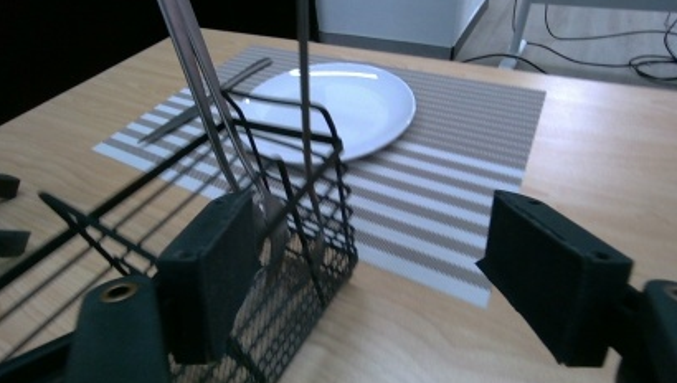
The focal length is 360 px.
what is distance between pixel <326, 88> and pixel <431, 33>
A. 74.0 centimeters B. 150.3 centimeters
B.
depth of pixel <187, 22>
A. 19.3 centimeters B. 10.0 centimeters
A.
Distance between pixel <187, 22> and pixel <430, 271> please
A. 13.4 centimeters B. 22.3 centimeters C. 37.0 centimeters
B.
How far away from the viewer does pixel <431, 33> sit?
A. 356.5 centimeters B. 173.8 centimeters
B.
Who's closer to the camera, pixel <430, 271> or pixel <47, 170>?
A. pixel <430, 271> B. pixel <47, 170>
A.
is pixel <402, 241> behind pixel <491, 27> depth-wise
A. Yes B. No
B.
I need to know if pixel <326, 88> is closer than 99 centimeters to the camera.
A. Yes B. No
A.
